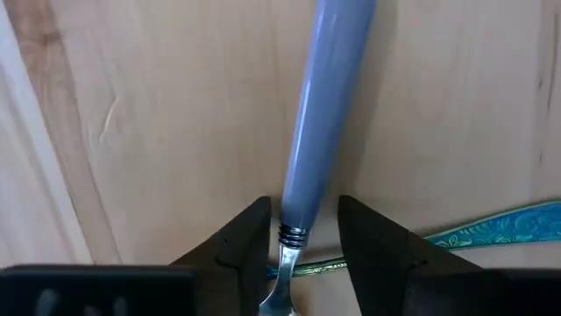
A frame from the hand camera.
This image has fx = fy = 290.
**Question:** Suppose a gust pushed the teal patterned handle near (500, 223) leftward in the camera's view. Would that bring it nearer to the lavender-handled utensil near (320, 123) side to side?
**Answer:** yes

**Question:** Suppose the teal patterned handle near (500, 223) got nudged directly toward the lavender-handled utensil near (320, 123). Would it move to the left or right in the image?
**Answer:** left

